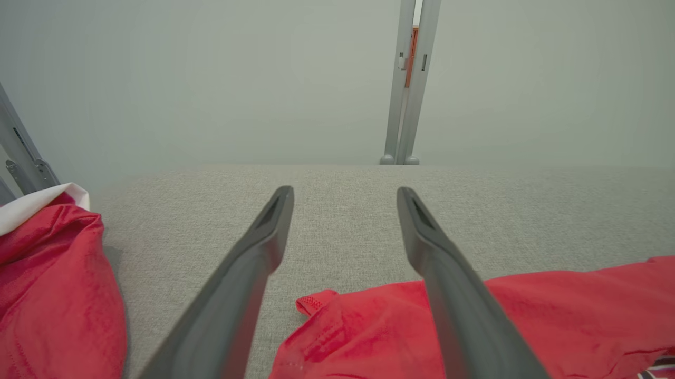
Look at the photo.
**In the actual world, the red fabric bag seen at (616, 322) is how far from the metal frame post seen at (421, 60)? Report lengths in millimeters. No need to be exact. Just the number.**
570

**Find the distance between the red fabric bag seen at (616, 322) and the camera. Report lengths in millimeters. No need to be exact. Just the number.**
169

